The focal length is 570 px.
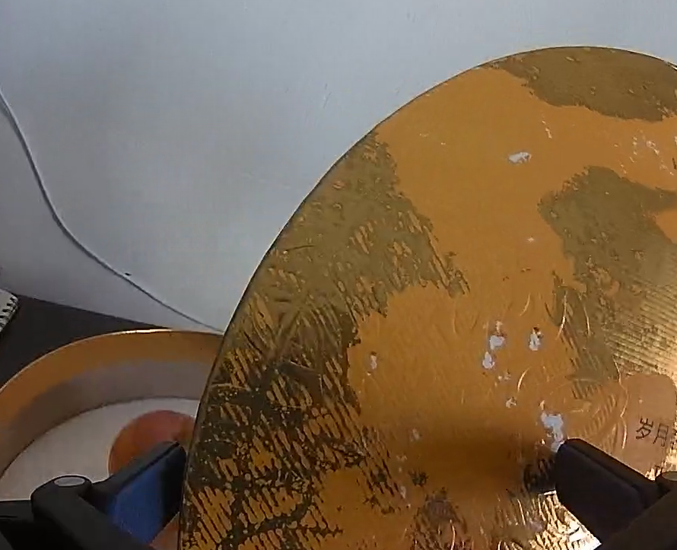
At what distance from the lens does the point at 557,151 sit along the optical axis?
13.5 cm

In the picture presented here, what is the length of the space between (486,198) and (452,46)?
45.4cm

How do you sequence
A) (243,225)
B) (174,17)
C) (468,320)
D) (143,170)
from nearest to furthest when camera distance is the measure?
(468,320), (174,17), (143,170), (243,225)

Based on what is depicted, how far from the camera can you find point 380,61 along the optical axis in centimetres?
51.6

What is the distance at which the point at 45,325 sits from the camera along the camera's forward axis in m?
0.484

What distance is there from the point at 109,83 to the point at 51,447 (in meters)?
0.313

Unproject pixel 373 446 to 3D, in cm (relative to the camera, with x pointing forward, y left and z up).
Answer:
(12.0, -0.8, -3.7)

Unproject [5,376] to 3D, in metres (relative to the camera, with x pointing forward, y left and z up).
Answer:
(0.398, 0.272, -0.077)

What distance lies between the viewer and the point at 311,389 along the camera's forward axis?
11.8 cm

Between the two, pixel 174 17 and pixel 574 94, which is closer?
pixel 574 94

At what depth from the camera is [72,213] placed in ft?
1.639

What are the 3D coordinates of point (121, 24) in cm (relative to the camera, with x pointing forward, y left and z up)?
(44.1, 19.4, 22.2)

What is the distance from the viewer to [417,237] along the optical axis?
4.94 inches

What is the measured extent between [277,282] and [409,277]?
29 mm

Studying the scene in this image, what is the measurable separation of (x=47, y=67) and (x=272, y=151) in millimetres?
231

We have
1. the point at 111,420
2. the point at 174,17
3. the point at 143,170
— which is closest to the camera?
the point at 111,420

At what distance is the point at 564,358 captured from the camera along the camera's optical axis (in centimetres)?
13.1

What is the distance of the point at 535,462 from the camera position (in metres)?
0.127

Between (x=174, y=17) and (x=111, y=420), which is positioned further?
(x=174, y=17)

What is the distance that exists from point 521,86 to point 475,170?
31 mm

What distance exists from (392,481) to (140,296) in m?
0.483

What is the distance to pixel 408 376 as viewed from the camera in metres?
0.123

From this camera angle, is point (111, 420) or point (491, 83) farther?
point (111, 420)
